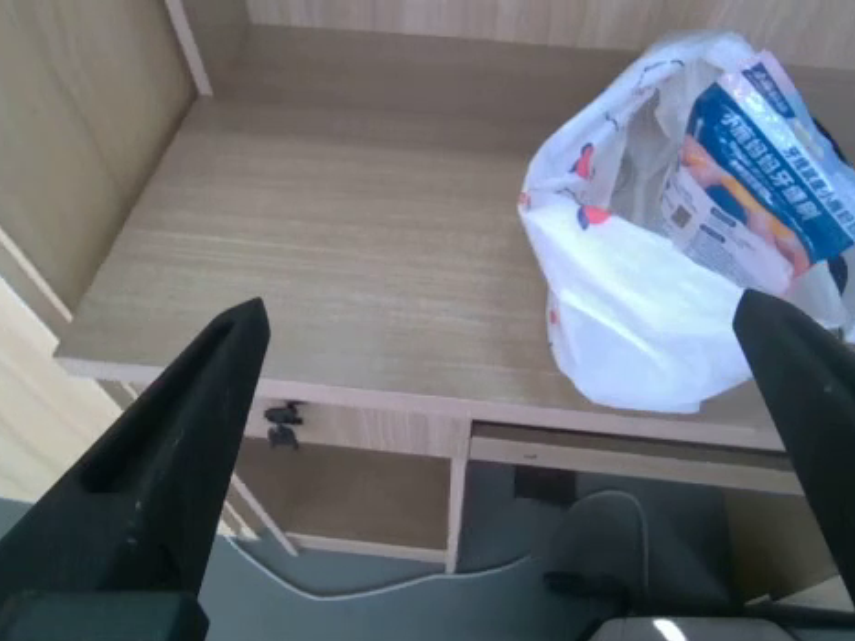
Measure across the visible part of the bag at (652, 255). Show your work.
True size: about 21.4 cm
Endpoints: (549, 336), (816, 130)
Apparent size = sqrt((816 - 549)^2 + (336 - 130)^2) = 337 px
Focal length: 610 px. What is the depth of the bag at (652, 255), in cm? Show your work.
Depth = focal length * true size / apparent size = 610 * 21.4 / 337 = 38.7 cm
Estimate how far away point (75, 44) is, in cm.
47.1
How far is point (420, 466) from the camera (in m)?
1.03
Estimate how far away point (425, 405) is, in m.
0.45
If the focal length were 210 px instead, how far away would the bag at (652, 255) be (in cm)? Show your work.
Depth = focal length * true size / apparent size = 210 * 21.4 / 337 = 13.3 cm
